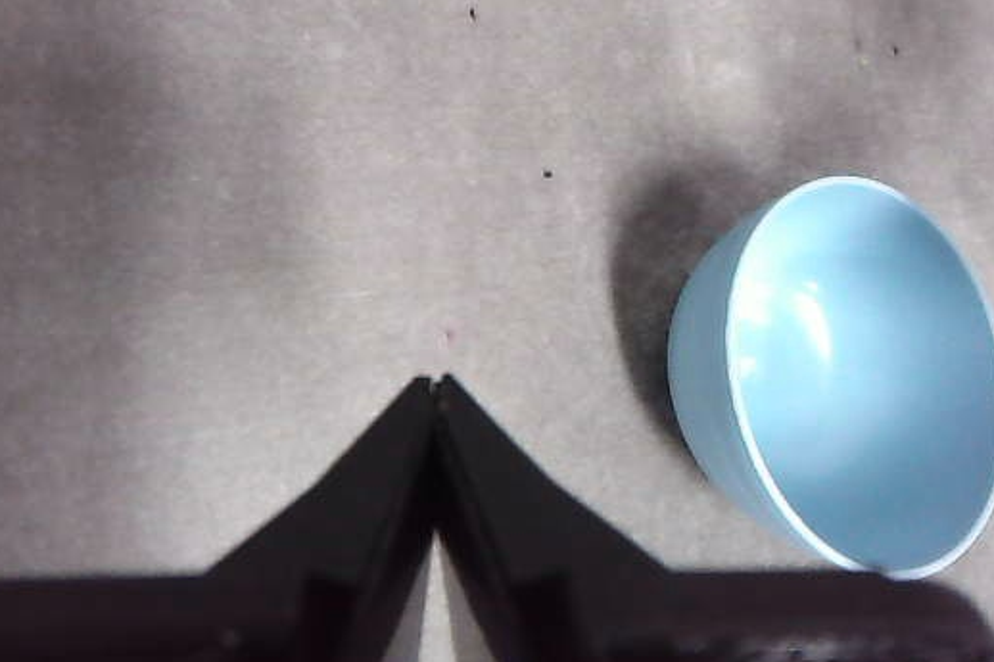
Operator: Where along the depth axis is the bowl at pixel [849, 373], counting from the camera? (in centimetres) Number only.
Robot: 31.7
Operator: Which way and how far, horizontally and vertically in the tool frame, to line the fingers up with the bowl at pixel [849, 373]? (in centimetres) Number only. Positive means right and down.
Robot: 14.9, 8.9
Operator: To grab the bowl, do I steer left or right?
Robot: right
